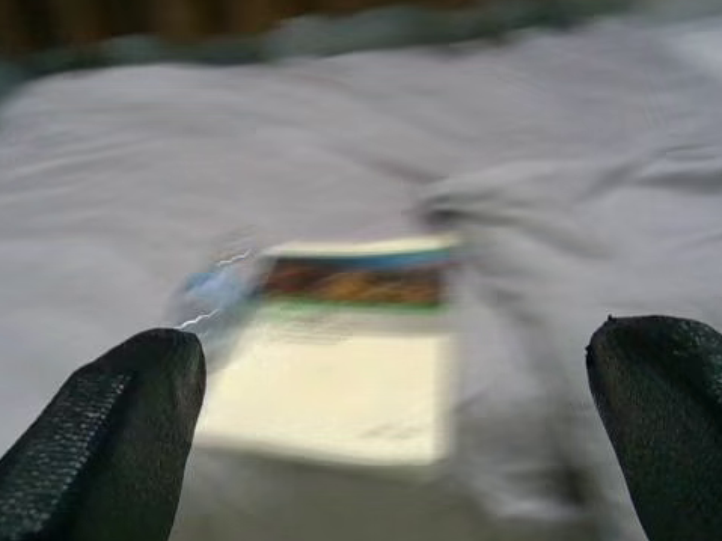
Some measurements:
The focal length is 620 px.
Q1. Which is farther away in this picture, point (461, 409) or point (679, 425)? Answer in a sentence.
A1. The farther one is point (461, 409).

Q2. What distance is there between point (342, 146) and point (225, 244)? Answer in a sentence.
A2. They're about 28.4 centimetres apart.

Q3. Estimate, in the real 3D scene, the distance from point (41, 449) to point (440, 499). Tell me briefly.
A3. approx 46.7 centimetres

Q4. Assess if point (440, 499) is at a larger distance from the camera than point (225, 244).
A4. no

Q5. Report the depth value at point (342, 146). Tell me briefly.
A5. Estimated at 91.2 centimetres.

